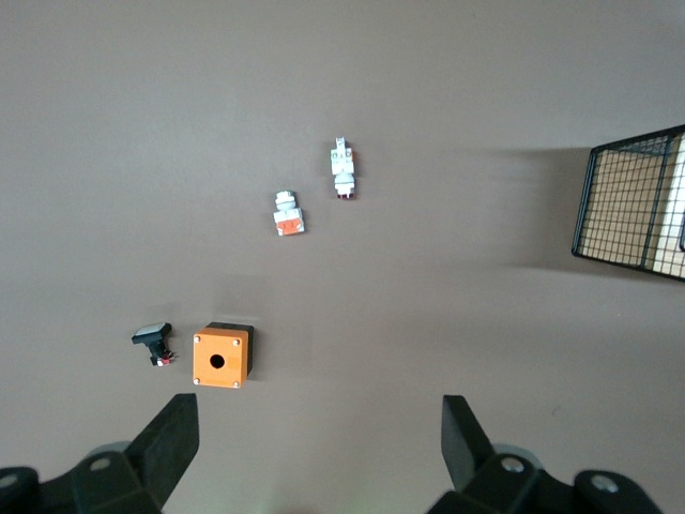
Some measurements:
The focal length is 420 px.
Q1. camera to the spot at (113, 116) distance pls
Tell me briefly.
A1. Estimated at 619mm.

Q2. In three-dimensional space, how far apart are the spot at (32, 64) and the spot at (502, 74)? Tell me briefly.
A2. Close to 689mm.

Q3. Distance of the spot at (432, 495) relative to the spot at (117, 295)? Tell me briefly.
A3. Straight line: 609mm.

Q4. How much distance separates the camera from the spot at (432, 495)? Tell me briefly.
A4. 681mm.

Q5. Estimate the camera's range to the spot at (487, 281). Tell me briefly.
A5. About 626mm.

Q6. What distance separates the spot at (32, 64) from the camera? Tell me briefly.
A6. It's 613mm away.

